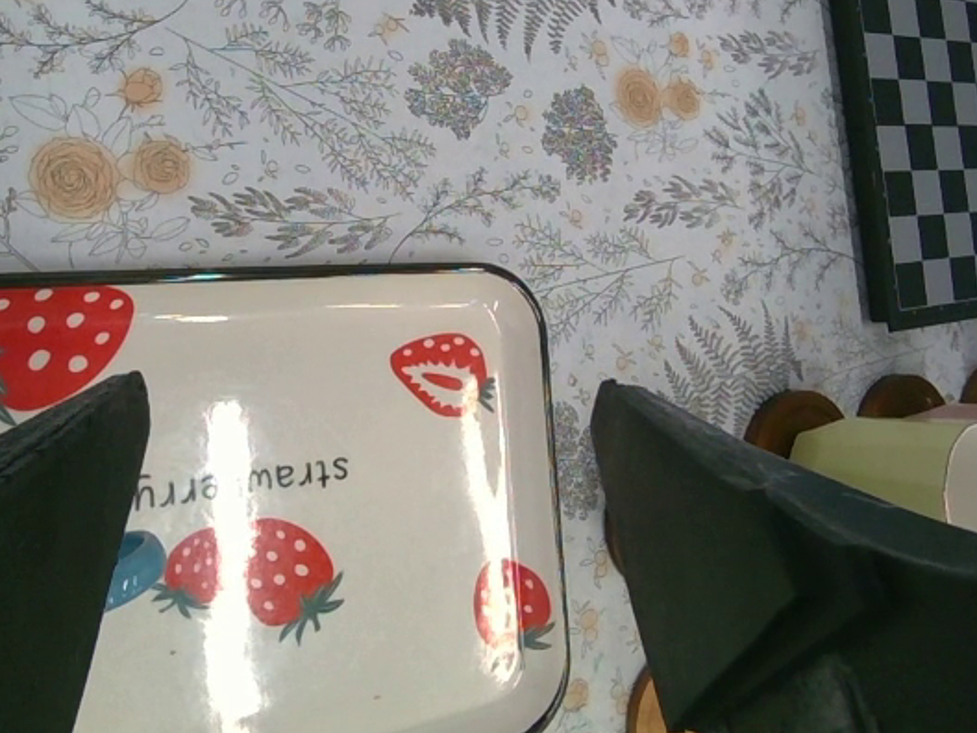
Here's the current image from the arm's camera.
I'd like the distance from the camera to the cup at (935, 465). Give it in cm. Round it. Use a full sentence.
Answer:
The camera's distance to the cup at (935, 465) comes out to 45 cm.
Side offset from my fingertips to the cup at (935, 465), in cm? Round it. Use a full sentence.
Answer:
The TCP must translate sideways to align with the cup at (935, 465), by 32 cm right.
